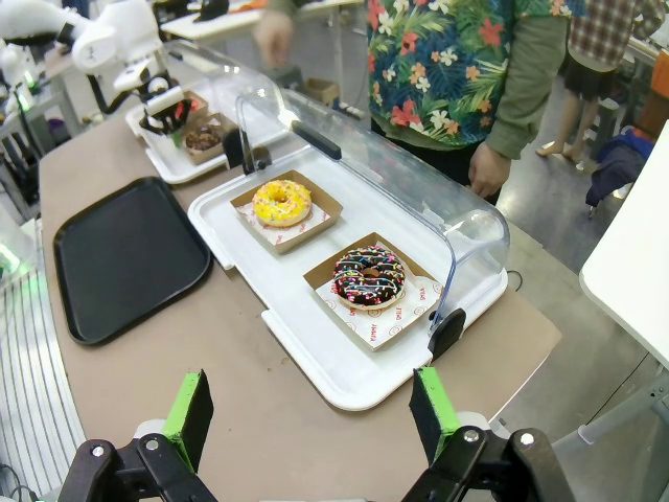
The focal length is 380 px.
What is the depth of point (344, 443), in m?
0.378
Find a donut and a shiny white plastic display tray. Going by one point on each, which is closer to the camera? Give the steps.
Donut: pixel (370, 276), depth ≈ 47.8 cm
Shiny white plastic display tray: pixel (353, 377), depth ≈ 42.3 cm
Comparison: 42.3 < 47.8
Closer to the camera: shiny white plastic display tray
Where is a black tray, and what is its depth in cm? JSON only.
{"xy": [131, 253], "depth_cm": 57.3}
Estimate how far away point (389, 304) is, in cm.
46.2
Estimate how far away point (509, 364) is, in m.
0.419
